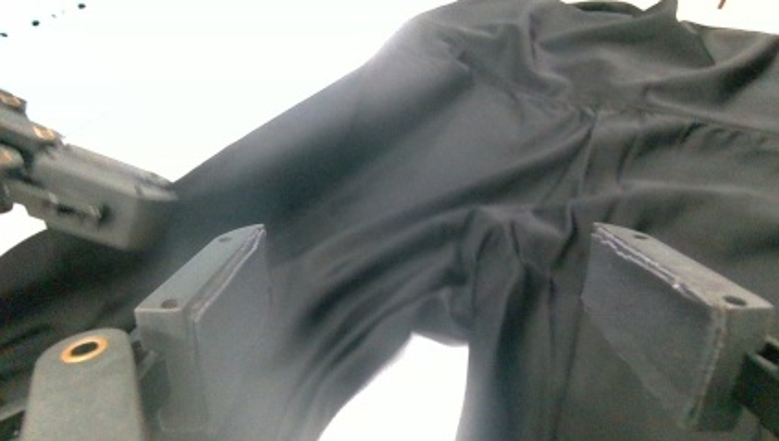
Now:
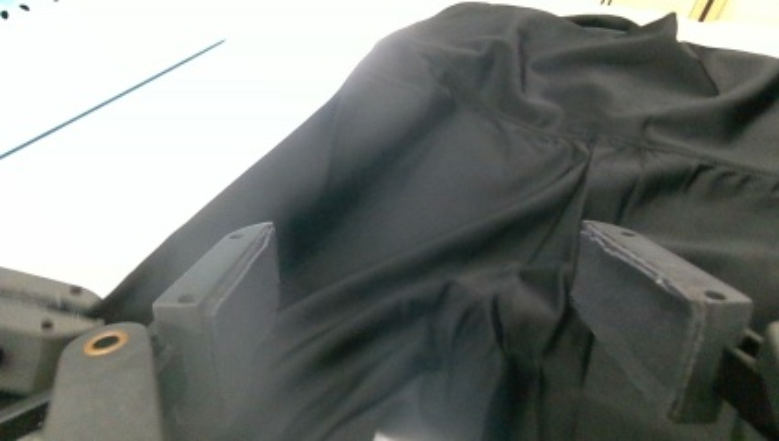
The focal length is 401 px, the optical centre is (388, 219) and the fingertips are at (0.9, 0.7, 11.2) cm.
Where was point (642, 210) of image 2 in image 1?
[641, 160]
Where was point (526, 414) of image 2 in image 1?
[538, 315]
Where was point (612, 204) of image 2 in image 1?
[614, 156]
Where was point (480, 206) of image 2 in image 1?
[496, 160]
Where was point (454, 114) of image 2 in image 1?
[472, 87]
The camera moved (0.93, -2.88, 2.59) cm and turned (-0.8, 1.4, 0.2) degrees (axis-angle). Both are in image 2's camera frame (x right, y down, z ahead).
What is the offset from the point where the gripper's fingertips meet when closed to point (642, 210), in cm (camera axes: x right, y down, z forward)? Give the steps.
In image 1: (641, 160)
Lens distortion: small
Corrected for the turn = (641, 160) rotated by (0.8, -1.4, -0.2) degrees = (628, 154)
Shift in y = 154 - 210 = -56 px
Pixels from centre = 154 - 219 = -65 px
Depth = (focal length × move down - pixels from centre × move ahead) / shift = (401 × (-2.88) - (-65) × 2.59) / (-56) = (-1154.88 - (-168.35)) / (-56) = -986.53 / (-56) = 17.6 cm
Right of the camera = (x - centre x) × depth / focal length = (642 - 388) × 17.6 / 401 = 11.1 cm
Down from the camera = (y - centre y) × depth / focal length = (210 - 219) × 17.6 / 401 = -0.4 cm
Offset = (right, down, depth) - fingertips = (11.1, -0.4, 17.6) - (0.9, 0.7, 11.2) = (10.2, -1.1, 6.4) cm
If I closed now, would that point be between the fingertips? no
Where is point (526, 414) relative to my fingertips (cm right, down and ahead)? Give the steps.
In image 1: (538, 315)
Lens distortion: small
Corrected for the turn = (538, 315) rotated by (0.8, -1.4, -0.2) degrees = (527, 308)
Shift in y = 308 - 414 = -106 px
Pixels from centre = 308 - 219 = 89 px
Depth = (focal length × move down - pixels from centre × move ahead) / shift = (401 × (-2.88) - 89 × 2.59) / (-106) = (-1154.88 - 230.51) / (-106) = -1385.39 / (-106) = 13.1 cm
Right of the camera = (x - centre x) × depth / focal length = (526 - 388) × 13.1 / 401 = 4.5 cm
Down from the camera = (y - centre y) × depth / focal length = (414 - 219) × 13.1 / 401 = 6.4 cm
Offset = (right, down, depth) - fingertips = (4.5, 6.4, 13.1) - (0.9, 0.7, 11.2) = (3.6, 5.7, 1.9) cm
If I closed now, would that point be between the fingertips? no
